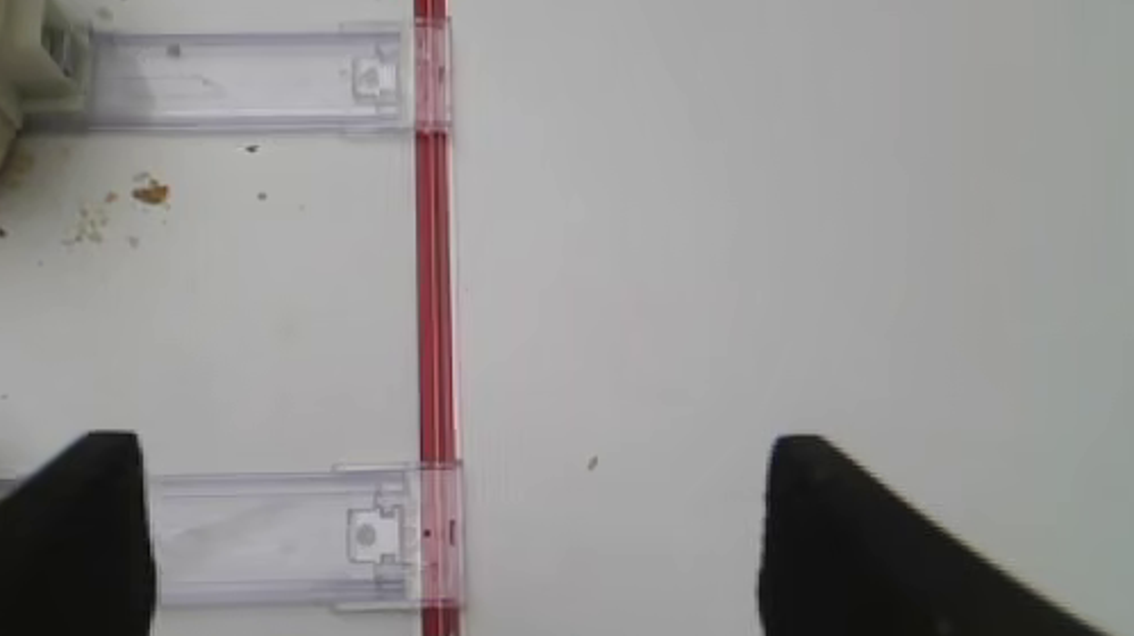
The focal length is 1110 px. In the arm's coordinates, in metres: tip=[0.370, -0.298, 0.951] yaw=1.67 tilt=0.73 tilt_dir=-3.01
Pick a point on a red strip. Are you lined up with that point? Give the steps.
Red strip: pixel (428, 157)
Spot straight below the gripper: (476, 584)
Offset right in the image ≈ -0.014 m
Offset up in the image ≈ 0.127 m
Image right, in the arm's axes = (cos(yaw), sin(yaw)) = (cos(1.67), sin(1.67)) = (-0.099, 0.995)
Image up, in the arm's axes = (-sin(yaw), cos(yaw)) = (-0.995, -0.099)
Move = offset right * image right + offset up * image up = -0.014 * (-0.099, 0.995) + 0.127 * (-0.995, -0.099) = (-0.125, -0.027) m
New position = tip + move = (0.370, -0.298) + (-0.125, -0.027) = (0.245, -0.325) m
Length of the move = sqrt((-0.125)^2 + (-0.027)^2) = 0.128 m
Lined up (within 0.02 m)? 0.128 >= 0.02, so no
